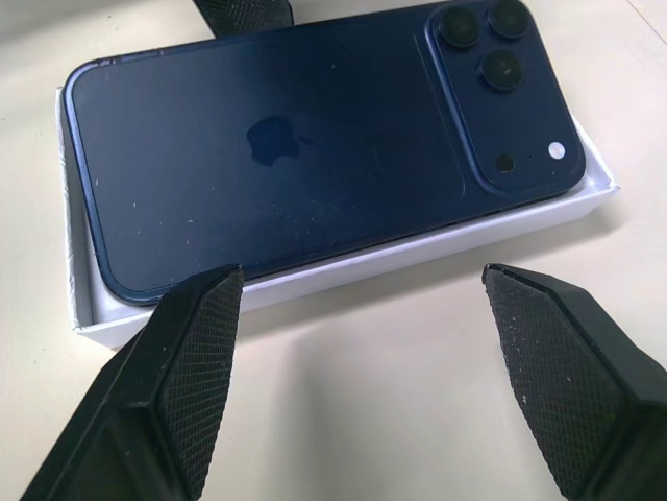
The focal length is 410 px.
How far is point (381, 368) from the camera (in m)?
0.130
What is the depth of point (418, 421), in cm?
12.4
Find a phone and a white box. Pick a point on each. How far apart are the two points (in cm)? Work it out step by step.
Phone: pixel (278, 150), depth ≈ 12.9 cm
White box: pixel (102, 318), depth ≈ 12.6 cm
Gap in the image plane ≈ 7.5 cm
Depth gap = 12.9 − 12.6 = 0.3 cm
Total distance = √(gap in the image plane² + depth gap²) = √(7.5² + 0.3²) = 7.5 cm
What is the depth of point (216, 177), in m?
0.125
